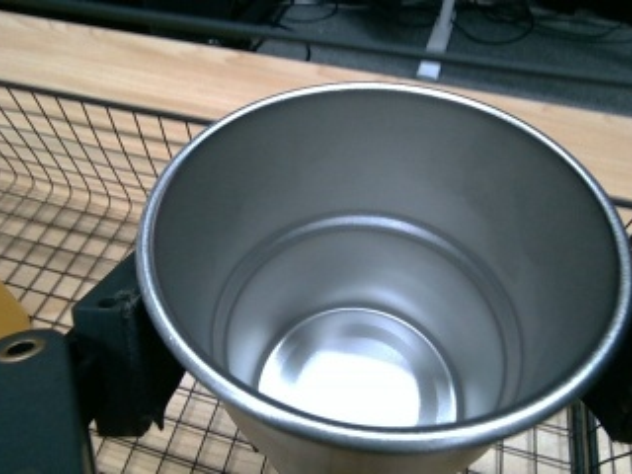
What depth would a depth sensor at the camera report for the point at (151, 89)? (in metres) About 0.32 meters from the camera.
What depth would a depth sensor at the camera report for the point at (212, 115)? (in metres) About 0.30 meters from the camera.
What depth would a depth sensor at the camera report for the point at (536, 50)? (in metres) About 1.51 meters from the camera.
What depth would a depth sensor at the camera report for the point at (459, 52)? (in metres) About 1.51 meters from the camera.
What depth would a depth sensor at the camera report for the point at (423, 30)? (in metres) About 1.60 meters from the camera.
